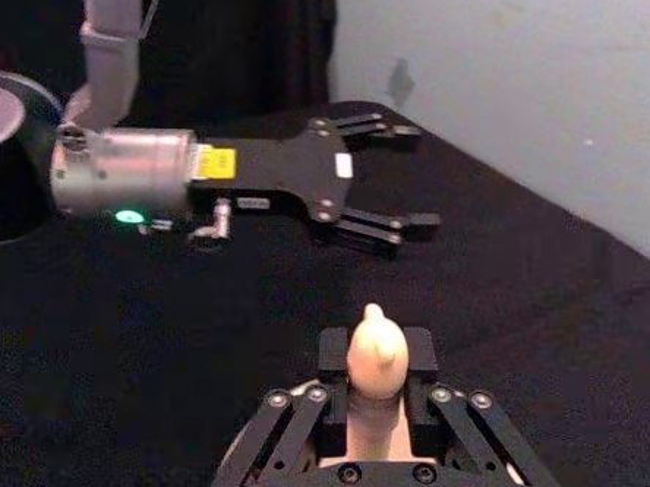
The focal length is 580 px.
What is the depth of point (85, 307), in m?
0.440
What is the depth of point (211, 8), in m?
0.917
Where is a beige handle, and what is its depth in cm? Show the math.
Position in the image: (374, 361)
Edge pixels: (368, 396), (387, 320)
Apparent span = sqrt((387 - 368)**2 + (396 - 320)**2) = 78 px
Physical span ~ 1.9 cm
Depth = focal length * physical span / apparent span = 580 * 1.9 / 78 = 14.1 cm
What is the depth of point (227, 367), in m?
0.385
